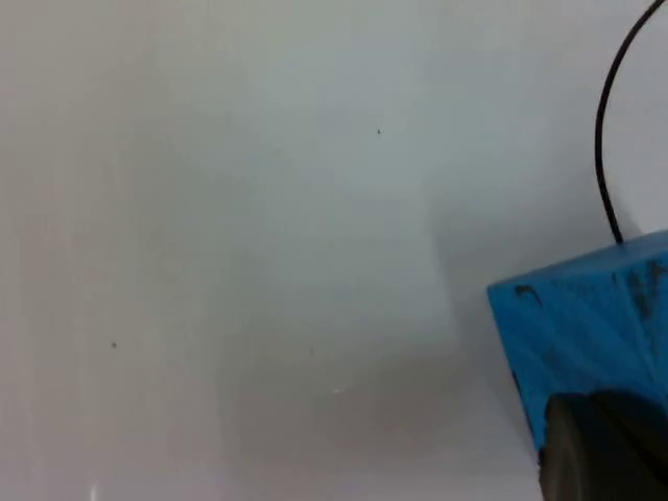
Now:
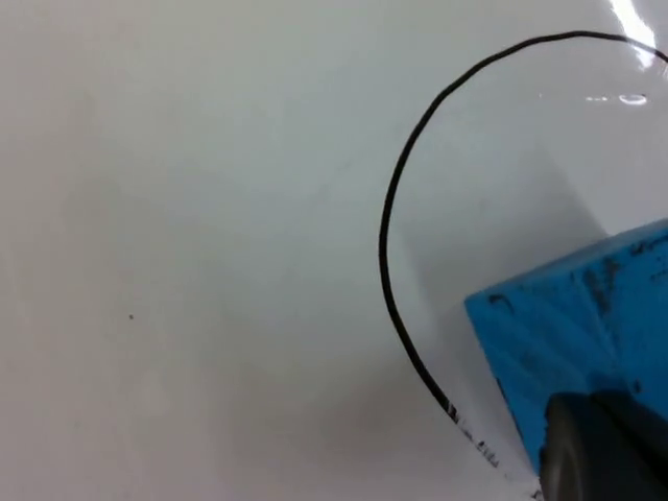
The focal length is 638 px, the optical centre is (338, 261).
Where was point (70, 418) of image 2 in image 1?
[307, 217]
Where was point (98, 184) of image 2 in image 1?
[351, 16]
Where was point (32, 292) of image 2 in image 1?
[288, 100]
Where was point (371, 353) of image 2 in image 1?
[562, 225]
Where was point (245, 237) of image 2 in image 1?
[468, 94]
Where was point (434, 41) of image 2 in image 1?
out of view
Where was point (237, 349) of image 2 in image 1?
[450, 192]
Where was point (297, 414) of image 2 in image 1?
[494, 264]
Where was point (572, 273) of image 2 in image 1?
moved
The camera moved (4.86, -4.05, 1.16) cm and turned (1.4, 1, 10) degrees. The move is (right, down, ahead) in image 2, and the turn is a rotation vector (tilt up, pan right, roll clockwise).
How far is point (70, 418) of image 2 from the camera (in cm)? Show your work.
Match in image 1: (307, 217)
Lens distortion: small
Without the rotation = (307, 217) rotated by (-1.4, -1, -10) degrees = (290, 240)
Shift in x = 290 − 70 = 220 px
Pixels from centre = 290 − 338 = -48 px
Depth = (focal length × move right − pixels from centre × move ahead) / shift = (638 × 4.86 − (-48) × 1.16) / 220 = (3100.68 − (-55.68)) / 220 = 3156.36 / 220 = 14.3 cm
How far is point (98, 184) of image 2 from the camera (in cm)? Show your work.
Match in image 1: (351, 16)
Lens distortion: small
Without the rotation = (351, 16) rotated by (-1.4, -1, -10) degrees = (299, 36)
Shift in x = 299 − 98 = 201 px
Pixels from centre = 299 − 338 = -39 px
Depth = (focal length × move right − pixels from centre × move ahead) / shift = (638 × 4.86 − (-39) × 1.16) / 201 = (3100.68 − (-45.24)) / 201 = 3145.92 / 201 = 15.7 cm
